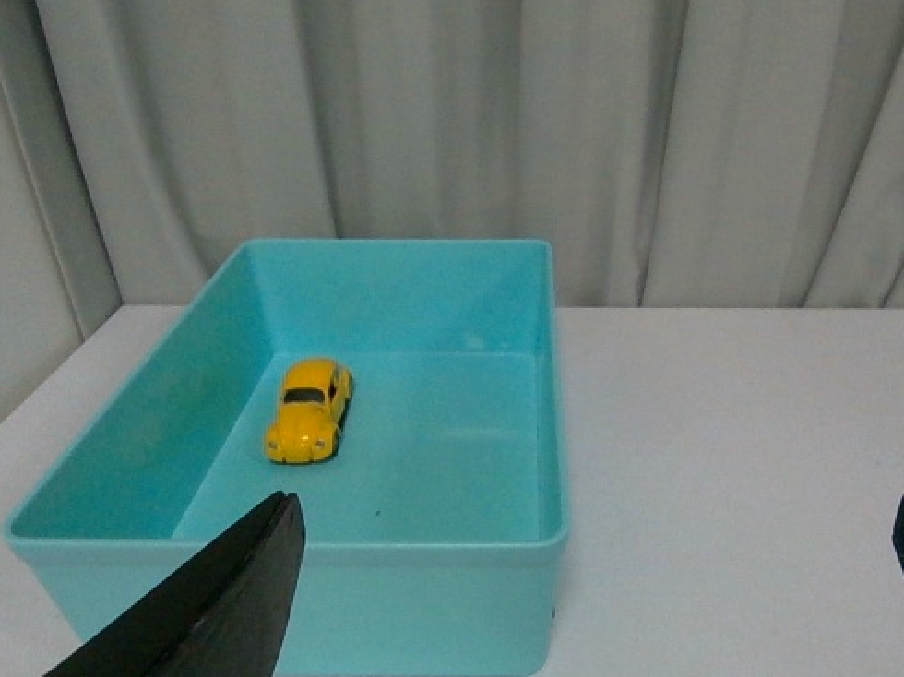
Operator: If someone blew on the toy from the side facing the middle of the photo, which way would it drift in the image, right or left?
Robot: left
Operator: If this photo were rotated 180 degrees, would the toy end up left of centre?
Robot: no
